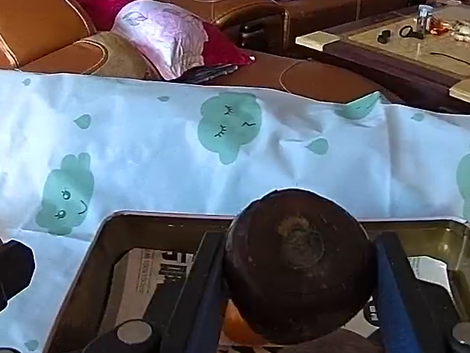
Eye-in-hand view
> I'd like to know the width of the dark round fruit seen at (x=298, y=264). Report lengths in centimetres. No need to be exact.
roughly 4cm
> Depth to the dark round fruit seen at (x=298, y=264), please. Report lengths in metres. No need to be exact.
roughly 0.11m
